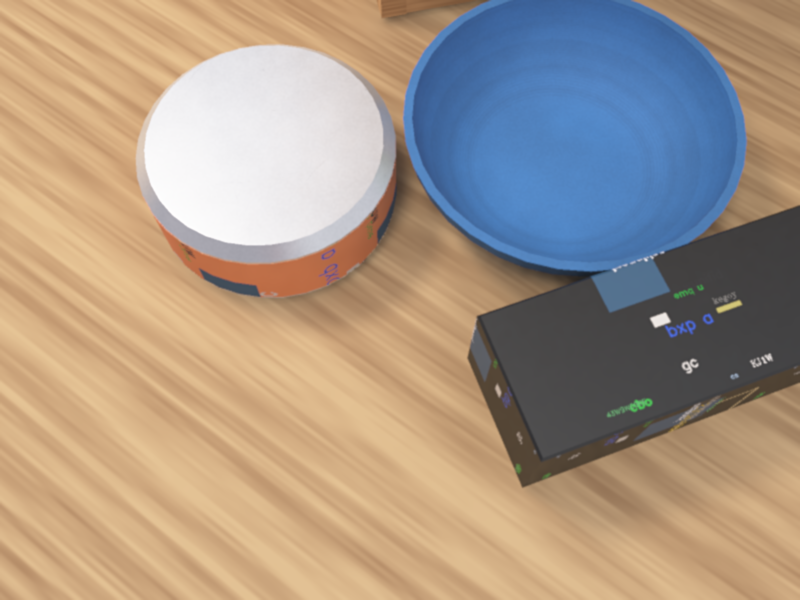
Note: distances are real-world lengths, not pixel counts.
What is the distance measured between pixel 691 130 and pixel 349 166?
0.407 feet

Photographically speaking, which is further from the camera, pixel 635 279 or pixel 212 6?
pixel 212 6

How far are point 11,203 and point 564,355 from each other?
20.4 centimetres

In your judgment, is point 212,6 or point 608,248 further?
point 212,6

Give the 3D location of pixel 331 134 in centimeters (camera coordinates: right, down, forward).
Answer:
(-2.2, -5.4, 26.3)

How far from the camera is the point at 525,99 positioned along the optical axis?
307 mm

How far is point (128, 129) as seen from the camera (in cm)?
30.6

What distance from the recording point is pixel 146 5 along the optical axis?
0.33m

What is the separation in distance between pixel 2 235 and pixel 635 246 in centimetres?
22.1

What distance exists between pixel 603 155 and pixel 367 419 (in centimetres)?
13.0

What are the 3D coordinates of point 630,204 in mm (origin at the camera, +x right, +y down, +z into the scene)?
(82, -34, 288)

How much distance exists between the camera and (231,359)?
0.883 feet

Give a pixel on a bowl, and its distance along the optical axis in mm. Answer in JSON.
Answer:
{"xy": [573, 132], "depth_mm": 301}

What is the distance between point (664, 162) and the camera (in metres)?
0.29

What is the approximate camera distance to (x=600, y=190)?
29.1 cm

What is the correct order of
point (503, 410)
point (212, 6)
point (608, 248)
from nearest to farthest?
point (503, 410) < point (608, 248) < point (212, 6)

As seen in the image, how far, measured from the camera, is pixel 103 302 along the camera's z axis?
0.28 metres

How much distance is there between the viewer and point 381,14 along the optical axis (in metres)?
0.32
